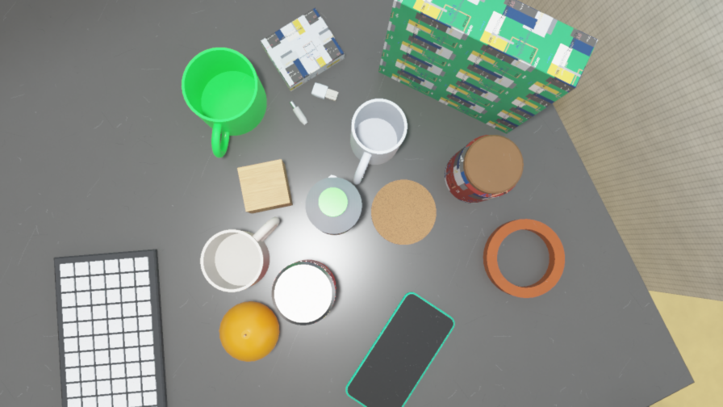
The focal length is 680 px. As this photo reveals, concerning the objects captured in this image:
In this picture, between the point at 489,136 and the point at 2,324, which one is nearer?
the point at 489,136

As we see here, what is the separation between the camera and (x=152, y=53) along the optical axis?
2.960 feet

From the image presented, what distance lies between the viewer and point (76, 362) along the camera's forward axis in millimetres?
858

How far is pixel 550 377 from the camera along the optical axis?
89.2 centimetres

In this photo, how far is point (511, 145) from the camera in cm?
77.0

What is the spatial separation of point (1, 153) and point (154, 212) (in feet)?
0.708

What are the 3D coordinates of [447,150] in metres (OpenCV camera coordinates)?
(0.115, -0.071, 0.907)

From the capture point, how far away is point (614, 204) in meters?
1.422

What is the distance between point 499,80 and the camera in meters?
0.721

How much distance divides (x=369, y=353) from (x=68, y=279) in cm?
39.8

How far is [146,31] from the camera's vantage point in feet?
2.966

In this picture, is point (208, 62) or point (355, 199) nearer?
point (355, 199)

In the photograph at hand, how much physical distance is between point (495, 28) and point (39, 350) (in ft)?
2.265

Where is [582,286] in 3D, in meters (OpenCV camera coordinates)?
(0.296, 0.110, 0.901)

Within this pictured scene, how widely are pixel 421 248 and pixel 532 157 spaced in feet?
0.636

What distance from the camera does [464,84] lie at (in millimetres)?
790

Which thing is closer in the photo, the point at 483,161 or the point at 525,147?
the point at 483,161
